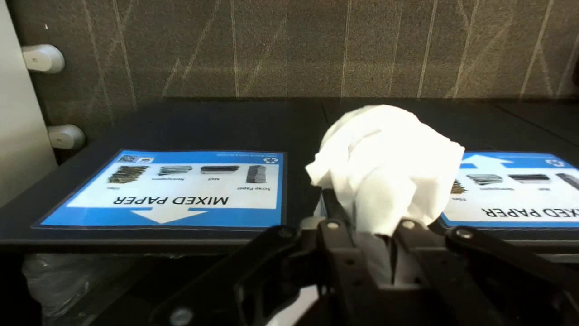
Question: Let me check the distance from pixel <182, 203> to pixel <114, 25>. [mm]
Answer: 686

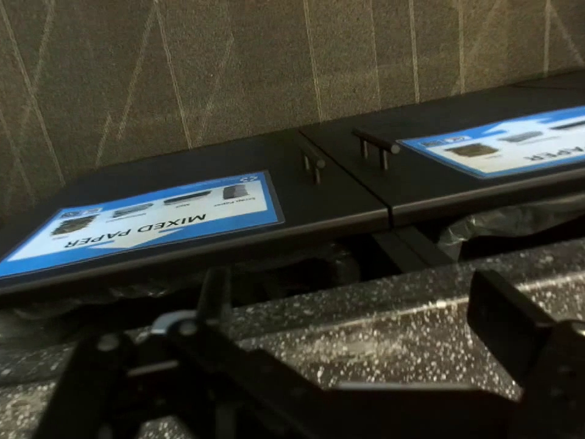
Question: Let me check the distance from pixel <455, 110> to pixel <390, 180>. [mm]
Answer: 407

